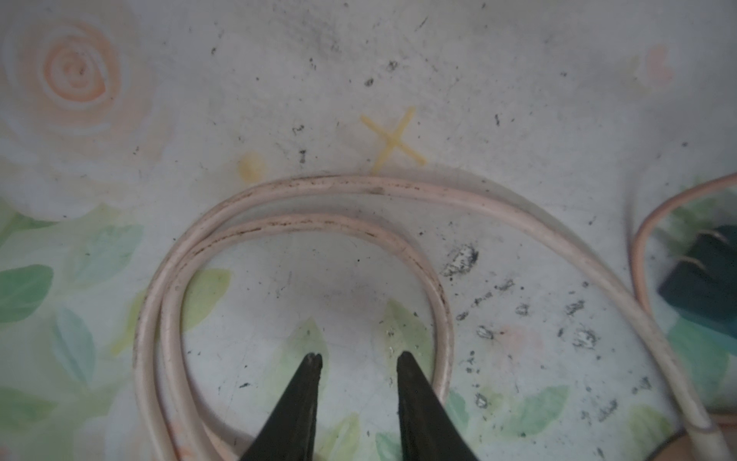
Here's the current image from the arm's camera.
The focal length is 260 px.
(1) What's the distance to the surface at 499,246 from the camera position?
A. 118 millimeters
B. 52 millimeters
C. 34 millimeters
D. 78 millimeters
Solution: A. 118 millimeters
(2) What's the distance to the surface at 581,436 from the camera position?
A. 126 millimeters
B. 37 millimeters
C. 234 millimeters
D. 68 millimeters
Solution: A. 126 millimeters
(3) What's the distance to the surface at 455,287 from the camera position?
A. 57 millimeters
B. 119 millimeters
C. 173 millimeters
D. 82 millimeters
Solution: B. 119 millimeters
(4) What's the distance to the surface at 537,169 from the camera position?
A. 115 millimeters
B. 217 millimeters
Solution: A. 115 millimeters
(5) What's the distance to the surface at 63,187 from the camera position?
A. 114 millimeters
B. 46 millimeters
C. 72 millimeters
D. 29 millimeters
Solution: A. 114 millimeters
